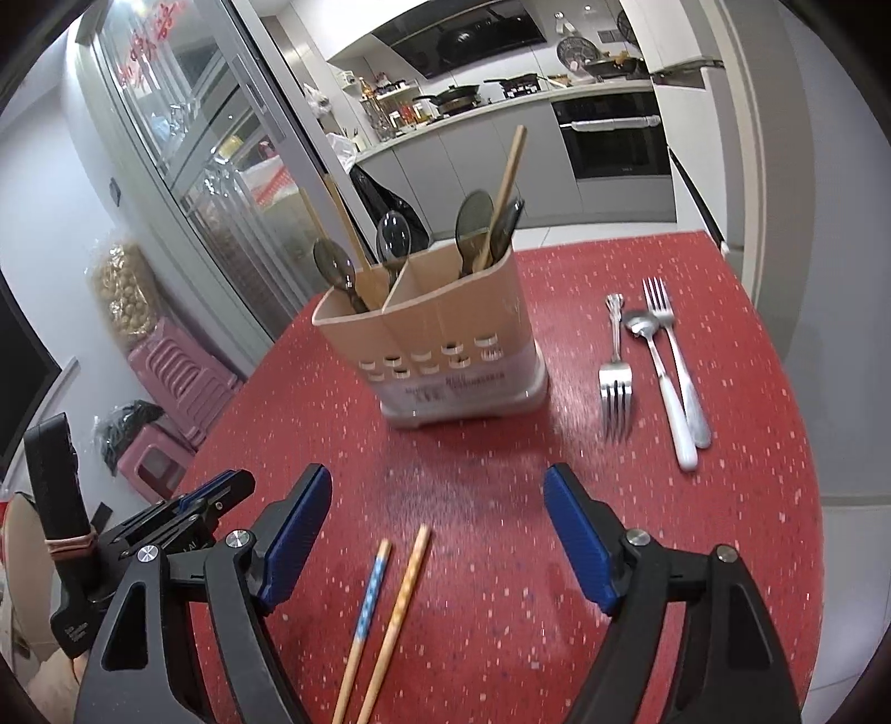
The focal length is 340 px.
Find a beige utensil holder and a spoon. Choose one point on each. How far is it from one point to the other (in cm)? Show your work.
Beige utensil holder: pixel (446, 350), depth: about 24.5 cm
Spoon: pixel (639, 323), depth: about 27.9 cm
Offset across the image: about 18.6 cm
Depth offset = 27.9 - 24.5 = 3.4 cm
Total distance = sqrt(offset across the image^2 + depth offset^2) = sqrt(18.6^2 + 3.4^2) = 18.9 cm
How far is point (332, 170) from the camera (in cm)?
52.2
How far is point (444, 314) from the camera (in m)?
0.219
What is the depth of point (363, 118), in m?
1.844
